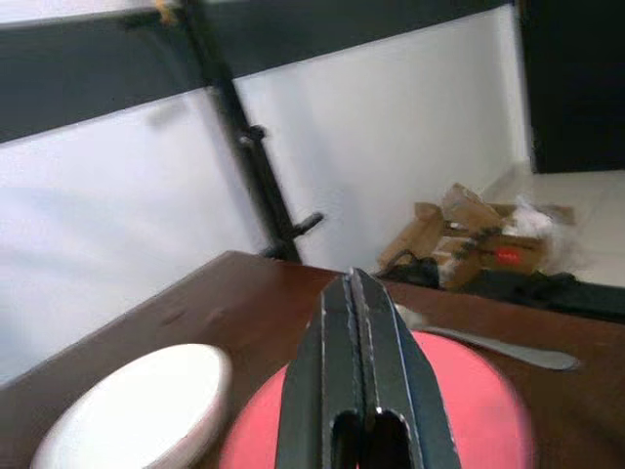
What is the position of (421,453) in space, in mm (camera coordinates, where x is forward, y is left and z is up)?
(61, -17, -35)

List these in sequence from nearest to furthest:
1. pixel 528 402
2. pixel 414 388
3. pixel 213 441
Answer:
pixel 414 388 < pixel 528 402 < pixel 213 441

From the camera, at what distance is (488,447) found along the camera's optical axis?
0.763 feet

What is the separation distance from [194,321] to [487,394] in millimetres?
426

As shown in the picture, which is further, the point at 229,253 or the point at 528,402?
the point at 229,253

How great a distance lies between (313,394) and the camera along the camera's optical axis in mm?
72

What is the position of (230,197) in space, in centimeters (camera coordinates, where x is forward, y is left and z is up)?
(97.7, 21.0, 8.8)

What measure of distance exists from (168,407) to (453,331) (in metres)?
0.276

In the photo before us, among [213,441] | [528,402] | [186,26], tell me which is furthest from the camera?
[186,26]

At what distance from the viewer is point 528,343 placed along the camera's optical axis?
305 millimetres

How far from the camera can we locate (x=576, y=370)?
0.874 feet

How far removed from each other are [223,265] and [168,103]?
38.1cm

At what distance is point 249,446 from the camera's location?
0.289 meters

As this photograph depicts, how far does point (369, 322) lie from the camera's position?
81 mm

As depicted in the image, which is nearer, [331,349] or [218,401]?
[331,349]

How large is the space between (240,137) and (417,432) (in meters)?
0.777

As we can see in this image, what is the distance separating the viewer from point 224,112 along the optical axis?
80.2 cm

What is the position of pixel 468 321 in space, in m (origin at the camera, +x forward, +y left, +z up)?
(0.358, -0.140, -0.081)

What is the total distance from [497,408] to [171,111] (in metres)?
0.825

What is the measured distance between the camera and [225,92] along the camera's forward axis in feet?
2.495

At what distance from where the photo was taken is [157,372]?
0.400 metres

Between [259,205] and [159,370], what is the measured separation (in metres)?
0.489

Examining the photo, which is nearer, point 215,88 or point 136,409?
point 136,409
